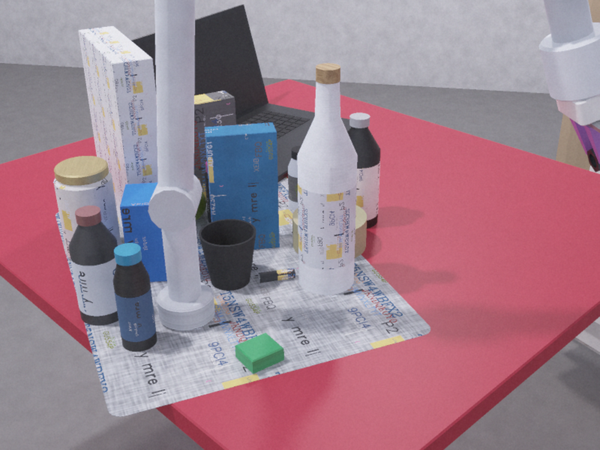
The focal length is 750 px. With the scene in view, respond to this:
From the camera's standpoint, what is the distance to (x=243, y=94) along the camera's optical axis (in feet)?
5.238

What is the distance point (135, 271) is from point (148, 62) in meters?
0.306

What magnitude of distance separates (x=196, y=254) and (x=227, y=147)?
18.7 centimetres

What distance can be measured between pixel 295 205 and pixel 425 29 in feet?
10.200

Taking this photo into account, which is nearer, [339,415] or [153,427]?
[339,415]

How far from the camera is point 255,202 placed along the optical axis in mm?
1082

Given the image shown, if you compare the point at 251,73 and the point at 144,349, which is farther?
the point at 251,73

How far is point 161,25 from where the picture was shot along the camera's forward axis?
2.547ft

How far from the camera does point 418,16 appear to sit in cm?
405.5

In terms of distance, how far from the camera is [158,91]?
814mm

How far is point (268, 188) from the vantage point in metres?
1.075

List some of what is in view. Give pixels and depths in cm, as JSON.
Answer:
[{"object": "cup", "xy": [229, 259], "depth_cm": 98.8}, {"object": "box", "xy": [121, 106], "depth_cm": 101.3}]

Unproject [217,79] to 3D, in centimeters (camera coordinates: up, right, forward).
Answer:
(29.6, -16.7, 152.9)

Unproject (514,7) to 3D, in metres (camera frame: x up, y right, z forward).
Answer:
(1.138, 1.118, 3.930)

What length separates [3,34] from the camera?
182.52 inches

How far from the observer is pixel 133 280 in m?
0.861

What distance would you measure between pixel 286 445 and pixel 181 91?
1.270ft

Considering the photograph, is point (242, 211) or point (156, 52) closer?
point (156, 52)
